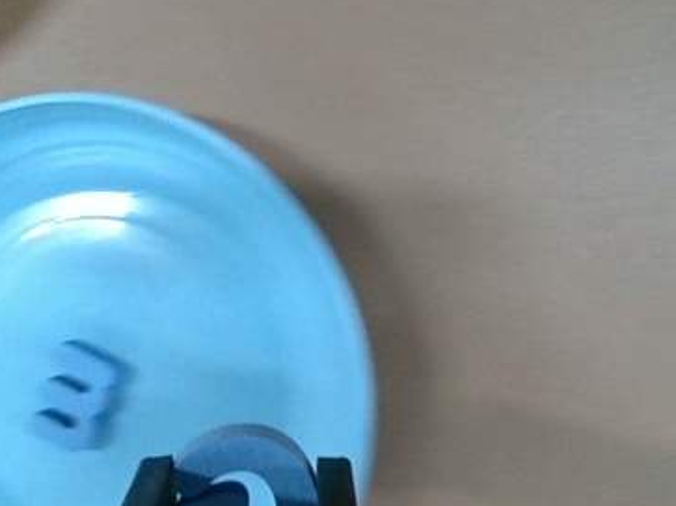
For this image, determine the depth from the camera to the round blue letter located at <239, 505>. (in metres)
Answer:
0.143 m.
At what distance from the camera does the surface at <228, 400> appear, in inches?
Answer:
9.7 in.
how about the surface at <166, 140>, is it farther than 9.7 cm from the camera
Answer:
Yep.
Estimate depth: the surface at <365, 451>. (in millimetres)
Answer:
223 mm.
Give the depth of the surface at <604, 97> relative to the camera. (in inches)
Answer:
8.9 in.
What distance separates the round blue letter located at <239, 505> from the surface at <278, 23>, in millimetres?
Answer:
161 mm.
